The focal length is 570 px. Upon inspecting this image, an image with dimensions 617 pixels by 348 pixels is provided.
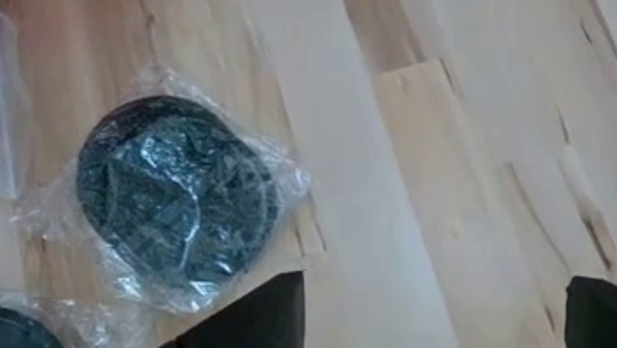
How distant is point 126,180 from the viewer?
0.265m

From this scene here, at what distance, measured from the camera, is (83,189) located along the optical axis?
27.1 cm

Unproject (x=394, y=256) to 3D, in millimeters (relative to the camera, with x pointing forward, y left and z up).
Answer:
(258, -40, -38)

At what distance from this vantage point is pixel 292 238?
10.36 inches

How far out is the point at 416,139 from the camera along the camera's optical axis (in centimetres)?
27.4

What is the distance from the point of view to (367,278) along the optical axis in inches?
10.07

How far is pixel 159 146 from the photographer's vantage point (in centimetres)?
27.1

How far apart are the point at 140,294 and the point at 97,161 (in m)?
0.064

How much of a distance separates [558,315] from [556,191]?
59 mm

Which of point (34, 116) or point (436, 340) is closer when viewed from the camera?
point (436, 340)

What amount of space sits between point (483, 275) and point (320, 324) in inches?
3.05

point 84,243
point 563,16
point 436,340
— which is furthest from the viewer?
point 563,16

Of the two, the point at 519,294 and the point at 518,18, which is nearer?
the point at 519,294

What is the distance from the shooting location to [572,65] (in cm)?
28.1

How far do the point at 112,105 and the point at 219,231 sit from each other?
0.085 m

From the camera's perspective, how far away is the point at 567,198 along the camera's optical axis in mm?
261

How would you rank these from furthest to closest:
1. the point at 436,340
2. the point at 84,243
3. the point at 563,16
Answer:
the point at 563,16
the point at 84,243
the point at 436,340

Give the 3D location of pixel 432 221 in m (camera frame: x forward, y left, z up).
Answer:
(0.262, -0.059, -0.022)

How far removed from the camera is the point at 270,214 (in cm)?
26.3

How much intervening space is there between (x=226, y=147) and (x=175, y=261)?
5.6 centimetres

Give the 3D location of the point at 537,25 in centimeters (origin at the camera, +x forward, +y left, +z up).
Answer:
(28.8, -12.0, 7.8)

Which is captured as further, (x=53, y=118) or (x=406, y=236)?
(x=53, y=118)

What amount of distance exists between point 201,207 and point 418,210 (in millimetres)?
98
